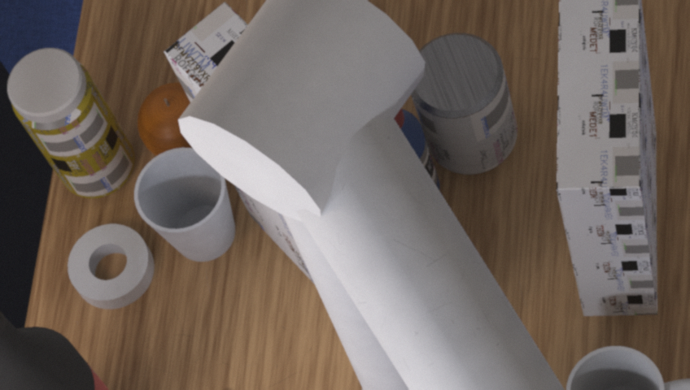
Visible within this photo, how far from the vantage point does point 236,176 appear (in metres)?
1.109

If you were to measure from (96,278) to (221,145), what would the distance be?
2.297ft

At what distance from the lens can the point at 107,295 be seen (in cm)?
174.6

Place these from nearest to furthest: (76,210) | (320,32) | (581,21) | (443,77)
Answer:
1. (320,32)
2. (581,21)
3. (443,77)
4. (76,210)

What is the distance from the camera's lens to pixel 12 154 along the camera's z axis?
2603 mm

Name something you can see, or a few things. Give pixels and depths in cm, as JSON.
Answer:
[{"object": "jar", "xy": [71, 123], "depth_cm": 168.7}, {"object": "can", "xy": [465, 104], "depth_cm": 165.8}]

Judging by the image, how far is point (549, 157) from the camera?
1.749 m

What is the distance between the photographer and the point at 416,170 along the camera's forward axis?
108.5 cm

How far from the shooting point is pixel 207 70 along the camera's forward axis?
1.508 meters

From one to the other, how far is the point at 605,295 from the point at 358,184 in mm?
614

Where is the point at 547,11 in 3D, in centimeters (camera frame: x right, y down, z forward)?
(16.7, -15.2, 180.6)

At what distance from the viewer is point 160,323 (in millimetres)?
1749

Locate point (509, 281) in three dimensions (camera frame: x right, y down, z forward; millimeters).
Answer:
(129, 68, 1710)

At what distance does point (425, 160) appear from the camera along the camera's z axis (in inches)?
66.62

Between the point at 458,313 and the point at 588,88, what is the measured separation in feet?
1.528

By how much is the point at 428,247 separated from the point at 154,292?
0.718 meters

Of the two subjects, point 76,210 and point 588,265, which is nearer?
point 588,265

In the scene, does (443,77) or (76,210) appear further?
(76,210)
